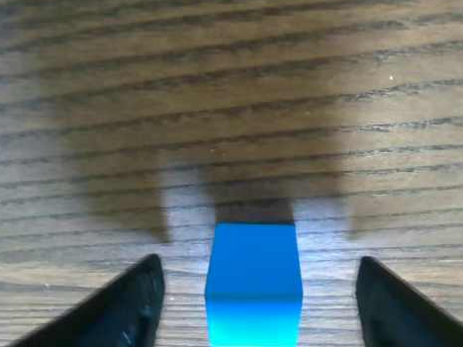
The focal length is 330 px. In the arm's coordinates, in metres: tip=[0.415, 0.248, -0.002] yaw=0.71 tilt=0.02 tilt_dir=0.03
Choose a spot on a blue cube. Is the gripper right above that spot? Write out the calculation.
Blue cube: pixel (252, 282)
Going straight down, the gripper lands at: (261, 271)
Gap right in the image ≈ -0.003 m
Gap up in the image ≈ 0.009 m (measured in the arm's xy plane; from this camera angle, the point appears below the landing spot)
Image right, in the arm's axes = (cos(yaw), sin(yaw)) = (cos(0.71), sin(0.71)) = (0.758, 0.652)
Image up, in the arm's axes = (-sin(yaw), cos(yaw)) = (-0.652, 0.758)
Move = gap right × image right + gap up × image up = -0.003 × (0.758, 0.652) + 0.009 × (-0.652, 0.758) = (-0.008, 0.005) m
Target = tip + move = (0.415, 0.248) + (-0.008, 0.005) = (0.407, 0.253) m
Distance to move = √((-0.008)² + 0.005²) = 0.009 m
Lined up (within 0.02 m)? 0.009 < 0.02, so yes
